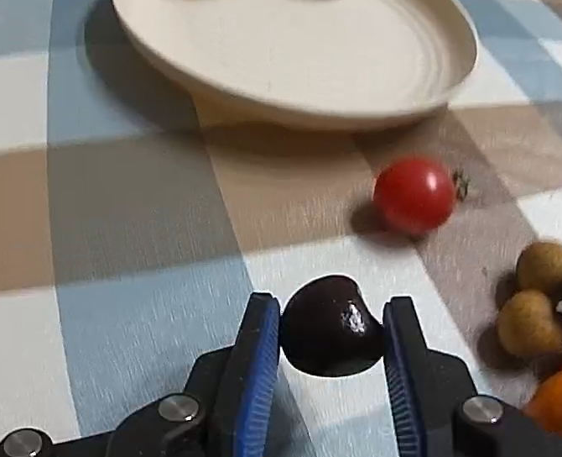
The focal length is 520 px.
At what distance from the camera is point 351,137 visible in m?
0.23

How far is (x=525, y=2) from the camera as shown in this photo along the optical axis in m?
0.37

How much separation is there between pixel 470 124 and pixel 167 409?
0.717ft

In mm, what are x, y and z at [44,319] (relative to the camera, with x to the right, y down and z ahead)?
(-76, 31, 153)

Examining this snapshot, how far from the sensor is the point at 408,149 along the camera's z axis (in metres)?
0.23

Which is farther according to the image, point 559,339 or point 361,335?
point 559,339

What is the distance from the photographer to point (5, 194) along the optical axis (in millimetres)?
176

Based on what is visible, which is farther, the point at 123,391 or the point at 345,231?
the point at 345,231

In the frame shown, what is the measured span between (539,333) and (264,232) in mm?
105

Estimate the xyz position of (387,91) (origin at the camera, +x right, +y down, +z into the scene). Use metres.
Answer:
(0.053, -0.068, 0.247)

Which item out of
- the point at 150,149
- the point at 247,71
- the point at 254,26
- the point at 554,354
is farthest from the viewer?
the point at 254,26

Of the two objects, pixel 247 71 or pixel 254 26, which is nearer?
pixel 247 71

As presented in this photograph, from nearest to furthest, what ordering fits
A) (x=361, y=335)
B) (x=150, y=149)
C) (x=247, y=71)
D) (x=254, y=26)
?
(x=361, y=335) < (x=150, y=149) < (x=247, y=71) < (x=254, y=26)

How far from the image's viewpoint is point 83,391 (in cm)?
14.3

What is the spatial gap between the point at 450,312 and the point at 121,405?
118mm

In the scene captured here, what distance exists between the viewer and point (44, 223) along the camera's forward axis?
173 mm

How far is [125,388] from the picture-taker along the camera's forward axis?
0.480ft

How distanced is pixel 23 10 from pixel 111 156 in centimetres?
12.6

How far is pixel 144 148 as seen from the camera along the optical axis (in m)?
0.20

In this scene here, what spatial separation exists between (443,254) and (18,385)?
6.34 inches

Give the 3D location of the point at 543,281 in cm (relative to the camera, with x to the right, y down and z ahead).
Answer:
(9.5, 2.1, 17.1)

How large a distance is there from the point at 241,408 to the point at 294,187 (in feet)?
0.41

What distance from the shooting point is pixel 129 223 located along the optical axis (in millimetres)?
181
